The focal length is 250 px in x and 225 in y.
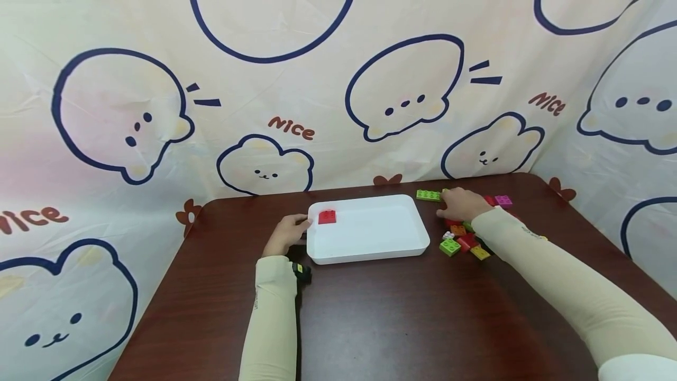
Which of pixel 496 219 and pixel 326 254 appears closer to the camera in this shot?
pixel 496 219

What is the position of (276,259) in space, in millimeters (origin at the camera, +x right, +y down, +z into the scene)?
(-125, 138, 461)

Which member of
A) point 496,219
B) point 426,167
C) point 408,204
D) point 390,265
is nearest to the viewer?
point 496,219

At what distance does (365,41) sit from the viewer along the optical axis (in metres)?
0.461

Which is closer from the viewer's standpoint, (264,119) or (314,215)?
(264,119)

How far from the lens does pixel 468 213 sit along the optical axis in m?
0.509

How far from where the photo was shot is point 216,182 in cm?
69.1

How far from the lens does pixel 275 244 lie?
494mm

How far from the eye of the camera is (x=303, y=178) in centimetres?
70.9

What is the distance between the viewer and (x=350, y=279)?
525mm

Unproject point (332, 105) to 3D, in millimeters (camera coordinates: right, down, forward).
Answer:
(-26, -205, 547)

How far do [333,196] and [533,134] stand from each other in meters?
0.553

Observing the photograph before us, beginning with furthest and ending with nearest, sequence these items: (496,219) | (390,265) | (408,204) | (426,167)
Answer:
(426,167) → (408,204) → (390,265) → (496,219)

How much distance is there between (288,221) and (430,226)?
34.5 cm

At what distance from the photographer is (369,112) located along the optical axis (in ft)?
1.876

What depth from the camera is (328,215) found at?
646mm

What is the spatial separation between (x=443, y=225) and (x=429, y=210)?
2.67 inches

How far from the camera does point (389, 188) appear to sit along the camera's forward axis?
2.502 feet

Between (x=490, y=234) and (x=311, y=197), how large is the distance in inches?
17.91

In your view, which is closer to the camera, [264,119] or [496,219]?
[496,219]

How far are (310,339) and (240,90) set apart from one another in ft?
1.788

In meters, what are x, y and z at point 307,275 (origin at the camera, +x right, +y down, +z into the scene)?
(-0.077, 0.194, 0.524)

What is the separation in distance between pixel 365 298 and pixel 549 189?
616 millimetres
